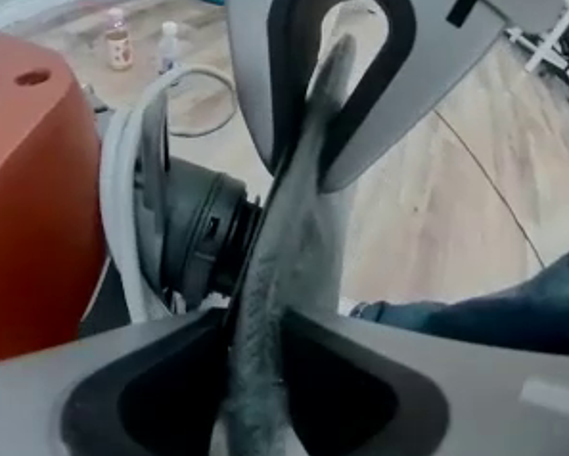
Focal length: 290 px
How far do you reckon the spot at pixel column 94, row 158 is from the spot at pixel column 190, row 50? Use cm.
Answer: About 89.3 cm.
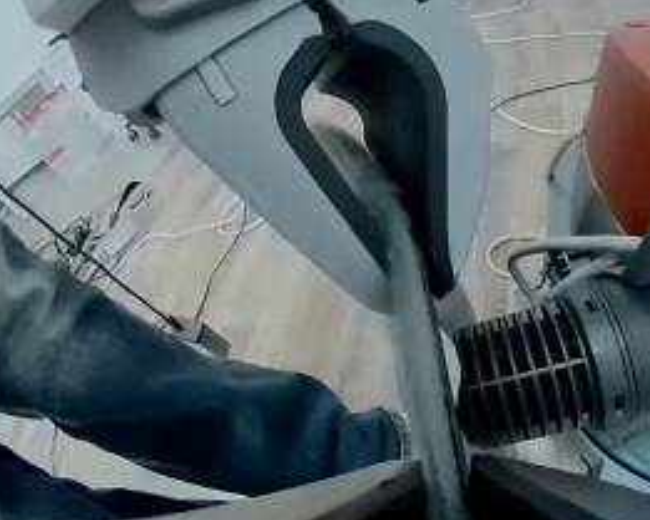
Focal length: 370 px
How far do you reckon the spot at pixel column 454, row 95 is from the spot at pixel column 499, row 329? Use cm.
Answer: About 8.5 cm.
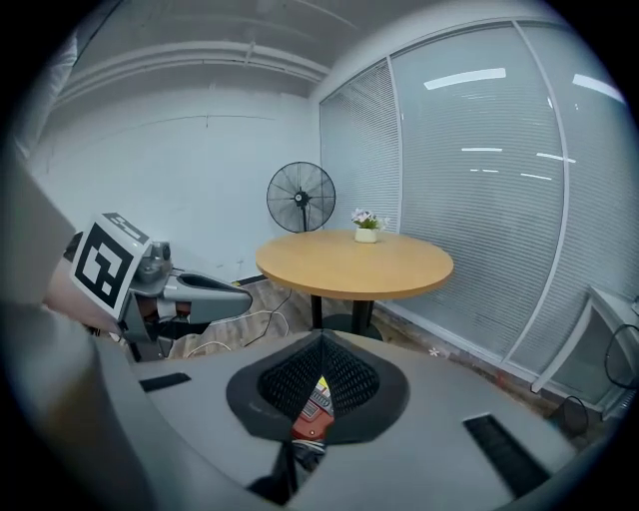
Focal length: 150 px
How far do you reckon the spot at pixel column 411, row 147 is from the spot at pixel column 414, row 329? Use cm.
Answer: About 144.3 cm.
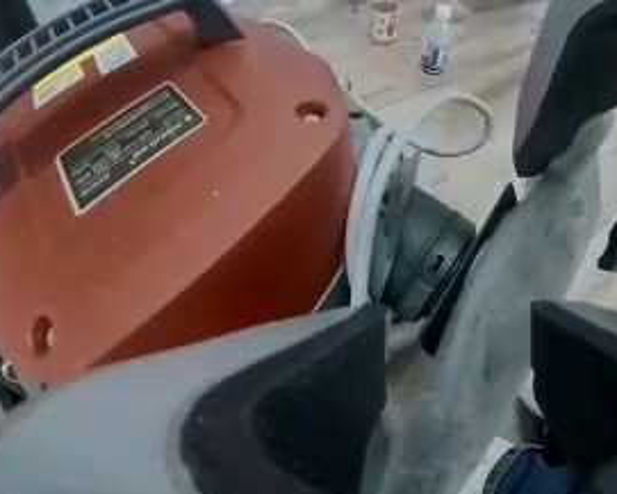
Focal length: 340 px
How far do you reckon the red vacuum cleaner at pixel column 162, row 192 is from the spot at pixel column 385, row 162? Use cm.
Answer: About 9.1 cm.
